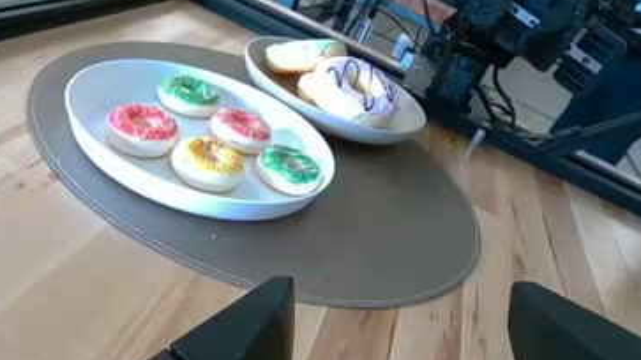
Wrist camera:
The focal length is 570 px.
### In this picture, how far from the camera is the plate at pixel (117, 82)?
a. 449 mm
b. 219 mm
a

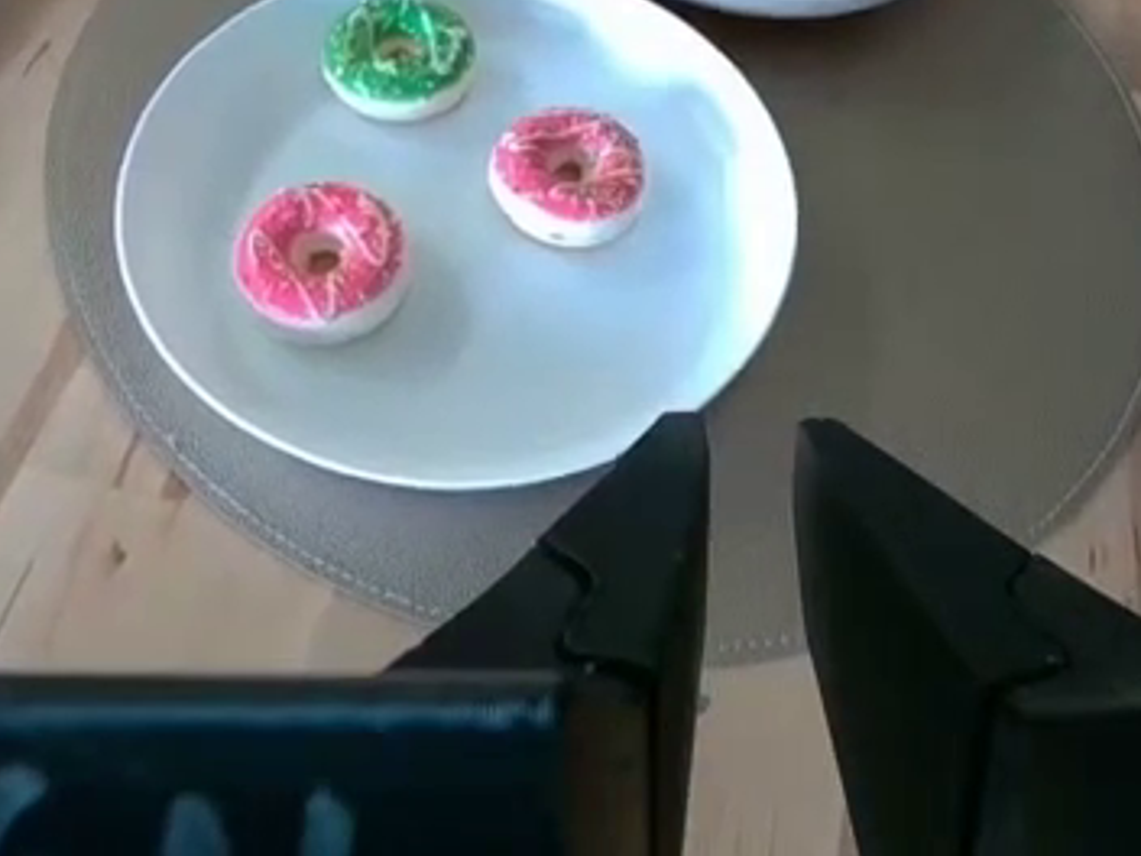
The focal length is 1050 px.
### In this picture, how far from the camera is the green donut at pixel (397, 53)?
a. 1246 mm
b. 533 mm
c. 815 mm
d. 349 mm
d

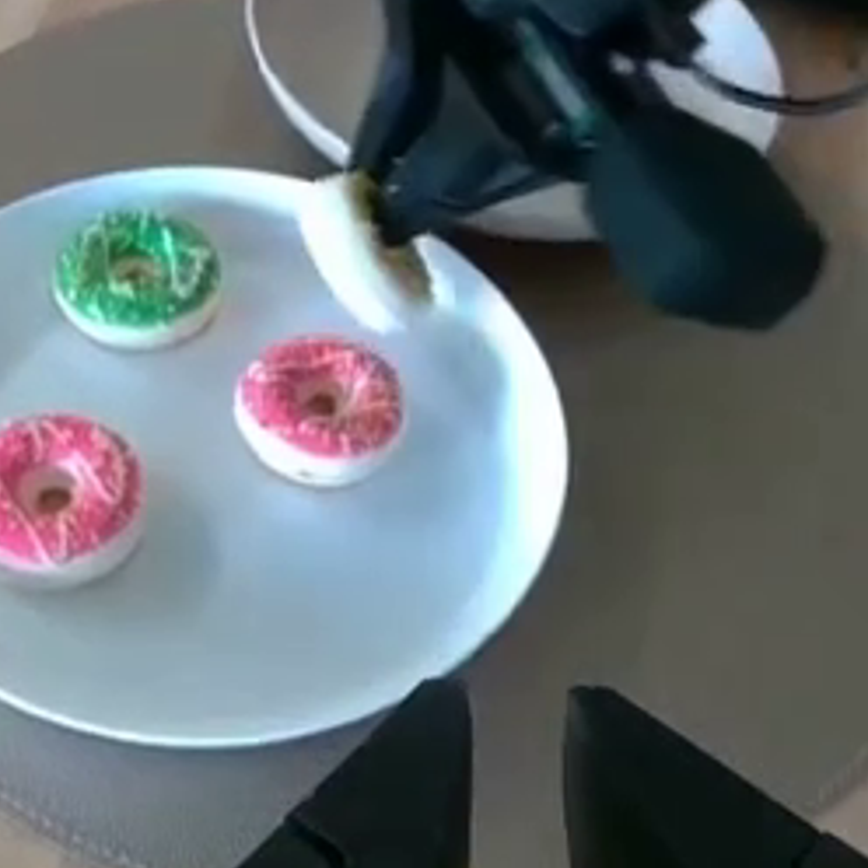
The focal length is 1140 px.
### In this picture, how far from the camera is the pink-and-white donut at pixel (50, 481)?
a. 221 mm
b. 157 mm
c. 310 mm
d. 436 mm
c

